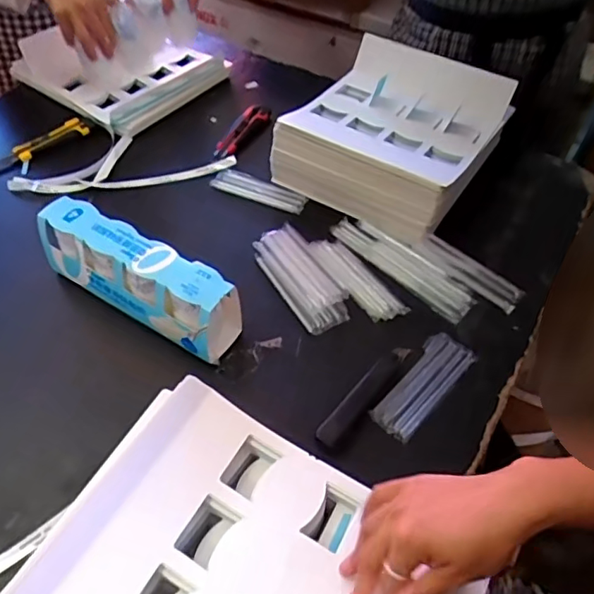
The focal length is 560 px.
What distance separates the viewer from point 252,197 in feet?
2.800

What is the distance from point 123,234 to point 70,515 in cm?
33.2

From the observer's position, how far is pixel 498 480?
0.397m

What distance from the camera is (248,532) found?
0.465 metres

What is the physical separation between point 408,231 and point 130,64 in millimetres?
574

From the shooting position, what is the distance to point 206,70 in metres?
1.016

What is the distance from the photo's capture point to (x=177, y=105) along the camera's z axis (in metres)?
0.988

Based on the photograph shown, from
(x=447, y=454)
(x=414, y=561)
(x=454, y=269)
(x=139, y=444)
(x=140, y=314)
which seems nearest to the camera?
(x=414, y=561)

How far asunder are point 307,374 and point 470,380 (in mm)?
194

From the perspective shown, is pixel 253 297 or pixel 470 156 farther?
pixel 470 156

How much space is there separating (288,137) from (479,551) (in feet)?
1.975

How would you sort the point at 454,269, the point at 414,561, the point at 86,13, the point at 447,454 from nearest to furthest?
the point at 414,561
the point at 447,454
the point at 454,269
the point at 86,13

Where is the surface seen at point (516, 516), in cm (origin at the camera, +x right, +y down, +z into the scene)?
(14.9, 14.8, 37.6)

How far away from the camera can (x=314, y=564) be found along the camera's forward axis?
45.5 centimetres

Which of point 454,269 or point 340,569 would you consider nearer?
point 340,569

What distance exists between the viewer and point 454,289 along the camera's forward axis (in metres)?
0.734

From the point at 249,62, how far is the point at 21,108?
441 millimetres

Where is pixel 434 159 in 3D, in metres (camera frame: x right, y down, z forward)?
(0.195, -0.195, 0.785)

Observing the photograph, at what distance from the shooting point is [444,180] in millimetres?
799

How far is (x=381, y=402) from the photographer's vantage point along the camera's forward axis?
64.0cm

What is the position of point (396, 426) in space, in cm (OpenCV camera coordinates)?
(11.2, 14.5, 62.1)

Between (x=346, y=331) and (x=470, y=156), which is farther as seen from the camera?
(x=470, y=156)

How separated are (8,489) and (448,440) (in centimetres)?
47.1
